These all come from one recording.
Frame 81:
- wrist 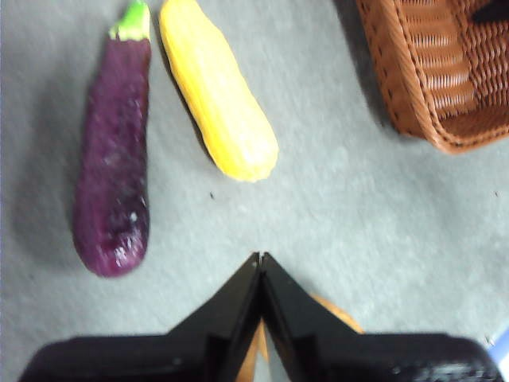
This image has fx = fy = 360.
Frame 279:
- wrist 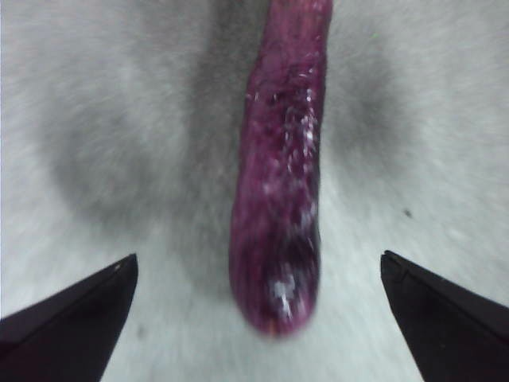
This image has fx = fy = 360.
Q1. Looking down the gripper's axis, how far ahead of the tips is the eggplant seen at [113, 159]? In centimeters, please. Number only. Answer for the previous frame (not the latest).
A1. 8.3

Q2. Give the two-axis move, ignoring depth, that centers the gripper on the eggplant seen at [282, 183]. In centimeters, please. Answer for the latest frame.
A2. right 1.0; up 2.1

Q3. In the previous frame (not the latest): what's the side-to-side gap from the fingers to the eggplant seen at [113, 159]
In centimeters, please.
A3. left 8.3

